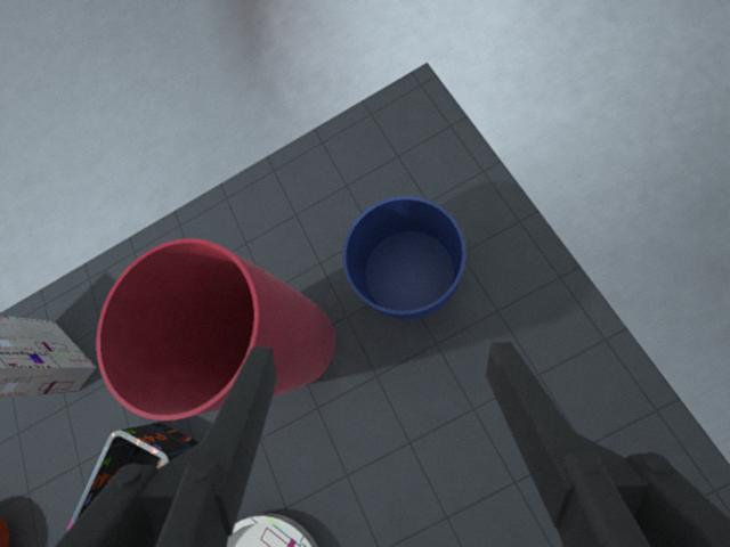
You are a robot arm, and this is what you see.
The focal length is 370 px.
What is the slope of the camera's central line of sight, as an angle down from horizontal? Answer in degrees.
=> 72°
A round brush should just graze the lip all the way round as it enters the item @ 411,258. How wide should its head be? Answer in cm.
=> 8.0 centimeters
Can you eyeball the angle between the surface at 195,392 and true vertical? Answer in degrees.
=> 1°
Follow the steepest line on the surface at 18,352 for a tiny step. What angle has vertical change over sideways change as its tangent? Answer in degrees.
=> 90°
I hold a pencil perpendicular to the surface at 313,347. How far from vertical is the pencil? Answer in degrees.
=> 88°
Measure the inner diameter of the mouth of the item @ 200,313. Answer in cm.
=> 8.1 centimeters
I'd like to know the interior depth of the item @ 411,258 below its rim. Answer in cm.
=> 5.7 centimeters
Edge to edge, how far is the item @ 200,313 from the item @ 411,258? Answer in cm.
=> 3.2 centimeters
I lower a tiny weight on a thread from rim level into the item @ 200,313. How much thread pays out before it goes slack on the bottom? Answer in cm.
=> 14.2 centimeters
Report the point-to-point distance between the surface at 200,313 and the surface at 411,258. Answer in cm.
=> 16.8 centimeters
